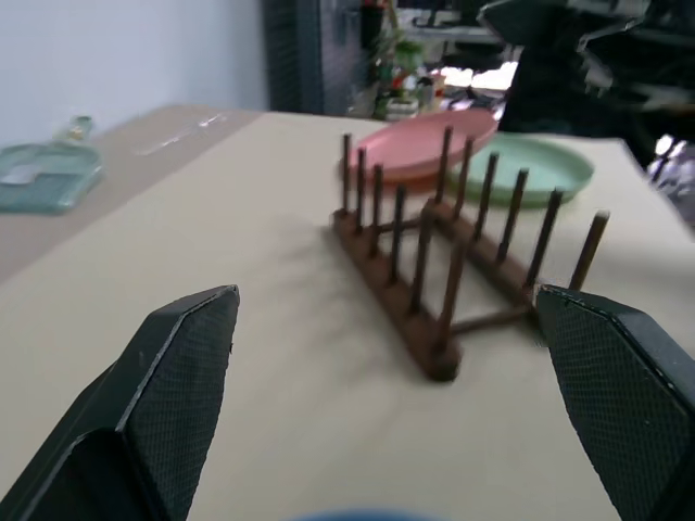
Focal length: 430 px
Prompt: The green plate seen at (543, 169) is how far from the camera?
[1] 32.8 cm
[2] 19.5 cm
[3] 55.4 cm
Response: 3

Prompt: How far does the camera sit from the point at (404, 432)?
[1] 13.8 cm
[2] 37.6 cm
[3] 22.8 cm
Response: 3

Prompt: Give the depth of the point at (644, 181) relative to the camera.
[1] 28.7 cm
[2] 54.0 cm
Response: 2

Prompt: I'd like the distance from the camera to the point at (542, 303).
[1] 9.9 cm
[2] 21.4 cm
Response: 1

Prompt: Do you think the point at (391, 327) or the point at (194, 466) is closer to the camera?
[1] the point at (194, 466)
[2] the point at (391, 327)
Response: 1

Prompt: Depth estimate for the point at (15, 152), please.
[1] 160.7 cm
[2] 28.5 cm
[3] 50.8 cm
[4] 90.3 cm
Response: 3

